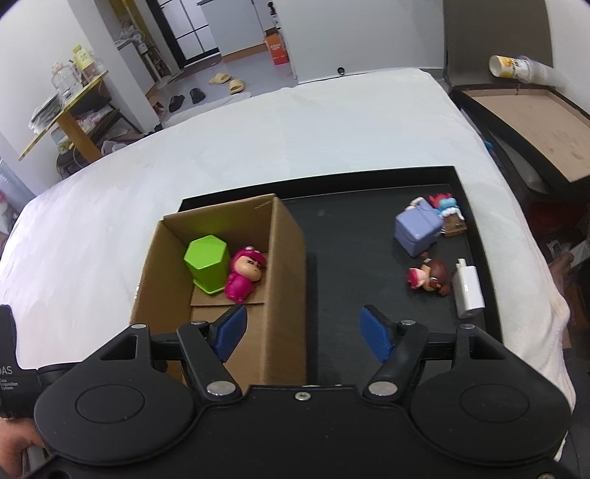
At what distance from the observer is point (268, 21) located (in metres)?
1.88

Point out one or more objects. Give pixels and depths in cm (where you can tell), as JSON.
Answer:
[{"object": "brown-haired figurine", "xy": [429, 276], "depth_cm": 25.7}, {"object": "lilac box toy", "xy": [418, 228], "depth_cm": 26.9}, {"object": "black tray", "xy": [350, 240], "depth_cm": 32.9}, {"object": "pink figurine", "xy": [245, 275], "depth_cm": 29.2}, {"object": "wooden shelf", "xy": [66, 109]}, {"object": "paper cup", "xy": [510, 66]}]

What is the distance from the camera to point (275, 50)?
1.72 m

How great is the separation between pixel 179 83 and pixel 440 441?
3.05 m

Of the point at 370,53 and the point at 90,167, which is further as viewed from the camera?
the point at 370,53

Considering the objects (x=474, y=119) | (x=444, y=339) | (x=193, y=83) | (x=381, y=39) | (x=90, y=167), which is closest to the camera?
(x=444, y=339)

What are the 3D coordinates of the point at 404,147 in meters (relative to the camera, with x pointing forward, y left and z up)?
(0.397, -0.162, 0.153)

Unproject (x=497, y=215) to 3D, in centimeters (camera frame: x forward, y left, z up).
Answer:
(28.9, -25.1, 3.6)

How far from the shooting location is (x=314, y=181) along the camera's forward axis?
359mm

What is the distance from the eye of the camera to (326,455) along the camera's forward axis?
0.04m

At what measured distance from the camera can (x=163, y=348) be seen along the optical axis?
0.08 m

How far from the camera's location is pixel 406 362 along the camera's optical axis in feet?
0.22

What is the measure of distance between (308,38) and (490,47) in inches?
42.69

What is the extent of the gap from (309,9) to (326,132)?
3.915 feet

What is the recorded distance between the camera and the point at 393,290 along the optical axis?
285mm

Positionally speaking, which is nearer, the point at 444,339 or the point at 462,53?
the point at 444,339

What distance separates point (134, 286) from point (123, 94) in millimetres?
1669

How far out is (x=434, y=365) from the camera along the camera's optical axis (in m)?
0.21
